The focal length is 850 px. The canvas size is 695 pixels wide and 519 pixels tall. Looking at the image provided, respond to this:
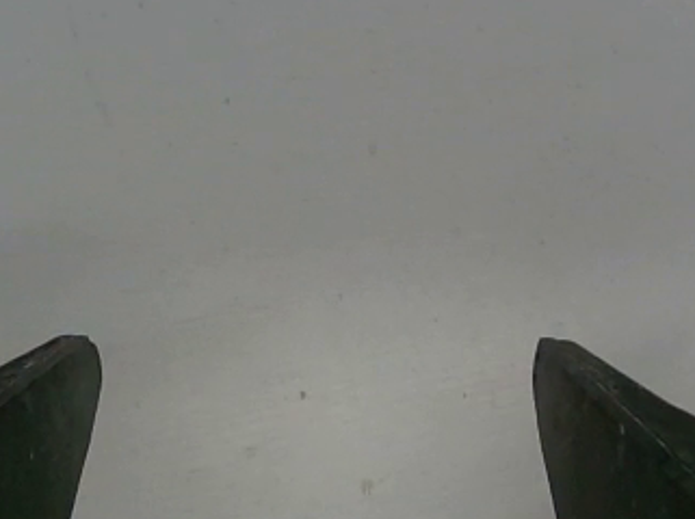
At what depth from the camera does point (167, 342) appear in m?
0.34

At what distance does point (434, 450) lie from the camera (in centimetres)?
35.1

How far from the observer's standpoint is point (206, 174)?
1.223 ft

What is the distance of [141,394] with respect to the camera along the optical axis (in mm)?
336

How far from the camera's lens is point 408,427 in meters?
0.35

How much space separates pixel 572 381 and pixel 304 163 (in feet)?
0.89

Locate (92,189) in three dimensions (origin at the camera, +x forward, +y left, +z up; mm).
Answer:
(361, 109, 30)

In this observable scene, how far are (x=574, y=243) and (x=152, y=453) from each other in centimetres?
21.0

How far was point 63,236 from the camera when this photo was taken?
0.35 metres

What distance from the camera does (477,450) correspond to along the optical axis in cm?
35.4

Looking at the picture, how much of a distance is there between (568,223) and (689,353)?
0.265 feet

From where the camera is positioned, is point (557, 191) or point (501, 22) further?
point (501, 22)

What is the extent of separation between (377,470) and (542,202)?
0.487 feet

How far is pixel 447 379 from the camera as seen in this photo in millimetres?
362

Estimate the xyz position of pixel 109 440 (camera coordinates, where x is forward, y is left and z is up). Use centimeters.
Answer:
(32.8, 9.2, -7.0)

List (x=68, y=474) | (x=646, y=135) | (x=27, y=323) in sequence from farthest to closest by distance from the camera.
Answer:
(x=646, y=135), (x=27, y=323), (x=68, y=474)

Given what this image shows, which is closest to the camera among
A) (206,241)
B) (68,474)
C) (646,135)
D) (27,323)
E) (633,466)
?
(633,466)

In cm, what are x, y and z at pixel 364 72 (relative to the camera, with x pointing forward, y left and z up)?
(40.6, -0.8, 8.9)

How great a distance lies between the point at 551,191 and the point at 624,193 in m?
0.04

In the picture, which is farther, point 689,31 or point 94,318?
point 689,31

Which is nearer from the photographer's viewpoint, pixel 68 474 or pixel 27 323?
pixel 68 474

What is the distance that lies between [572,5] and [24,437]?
39.7 cm

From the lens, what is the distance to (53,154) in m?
0.36
